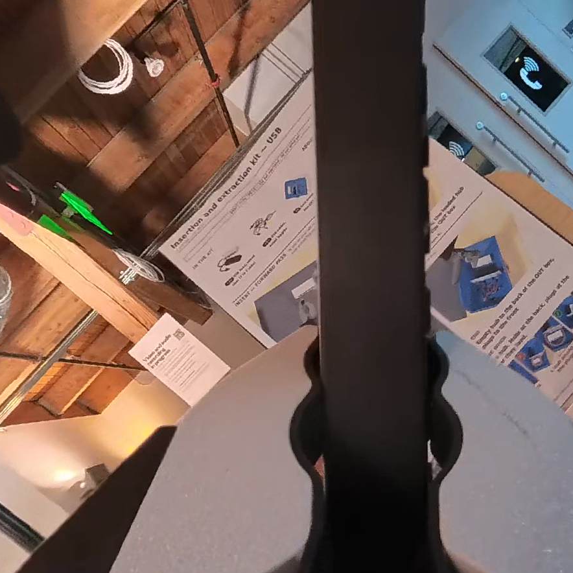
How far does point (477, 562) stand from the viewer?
0.060 metres

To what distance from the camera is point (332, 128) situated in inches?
4.21

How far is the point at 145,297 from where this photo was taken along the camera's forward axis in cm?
525.0

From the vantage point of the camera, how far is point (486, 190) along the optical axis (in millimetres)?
531

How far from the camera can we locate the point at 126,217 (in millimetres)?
5325
